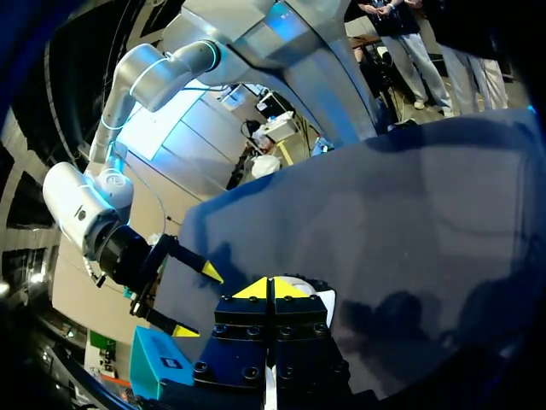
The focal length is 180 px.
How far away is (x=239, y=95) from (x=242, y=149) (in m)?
0.922

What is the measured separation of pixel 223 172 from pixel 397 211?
8.299ft

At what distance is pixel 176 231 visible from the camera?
1.932m

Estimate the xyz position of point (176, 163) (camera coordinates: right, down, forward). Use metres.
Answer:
(-1.194, -0.574, 1.988)

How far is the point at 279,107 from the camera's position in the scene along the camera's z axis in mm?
2254

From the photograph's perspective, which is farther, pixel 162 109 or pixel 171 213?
pixel 171 213

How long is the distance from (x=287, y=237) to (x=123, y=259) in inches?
12.34

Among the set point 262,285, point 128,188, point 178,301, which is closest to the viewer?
point 262,285

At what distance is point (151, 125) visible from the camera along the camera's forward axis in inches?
54.95

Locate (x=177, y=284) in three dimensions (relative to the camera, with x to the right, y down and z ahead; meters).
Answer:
(-0.397, 0.317, 0.637)

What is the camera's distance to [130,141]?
1.351 metres

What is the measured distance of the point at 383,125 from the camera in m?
0.710

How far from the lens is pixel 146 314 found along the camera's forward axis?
6.64 inches

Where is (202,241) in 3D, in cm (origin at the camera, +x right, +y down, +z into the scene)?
(-26.6, 12.3, 65.5)

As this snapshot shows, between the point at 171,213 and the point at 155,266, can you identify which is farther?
the point at 171,213

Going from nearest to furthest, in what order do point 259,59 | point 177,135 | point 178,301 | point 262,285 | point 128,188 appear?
1. point 262,285
2. point 128,188
3. point 259,59
4. point 178,301
5. point 177,135

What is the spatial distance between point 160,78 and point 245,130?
2.596m

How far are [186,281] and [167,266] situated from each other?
321 millimetres

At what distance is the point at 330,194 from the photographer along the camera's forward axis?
1.196 ft

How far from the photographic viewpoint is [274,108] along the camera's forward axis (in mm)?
2287

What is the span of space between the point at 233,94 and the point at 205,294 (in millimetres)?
2923

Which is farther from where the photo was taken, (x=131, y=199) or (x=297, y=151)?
(x=297, y=151)

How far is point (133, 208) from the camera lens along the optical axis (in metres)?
1.600
